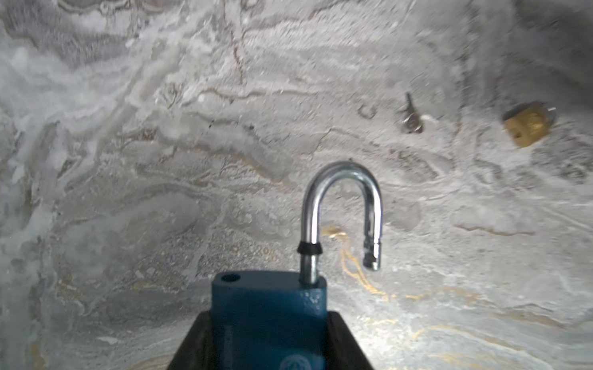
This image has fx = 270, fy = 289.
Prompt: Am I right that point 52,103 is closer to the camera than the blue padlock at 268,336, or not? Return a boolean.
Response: False

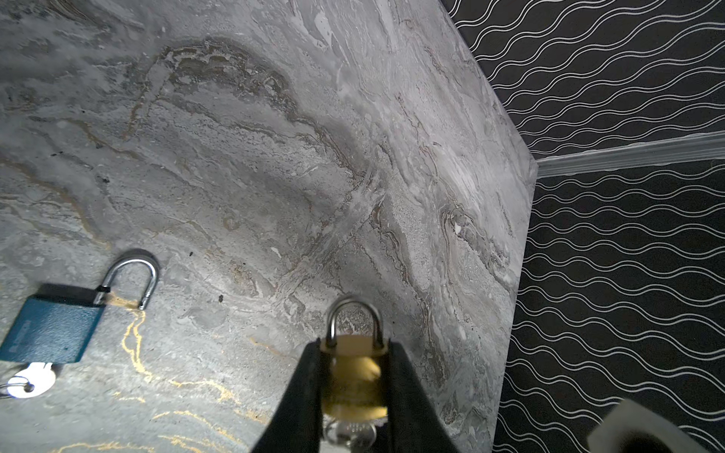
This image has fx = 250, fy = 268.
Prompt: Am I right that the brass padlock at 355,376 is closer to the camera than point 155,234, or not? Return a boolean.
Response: True

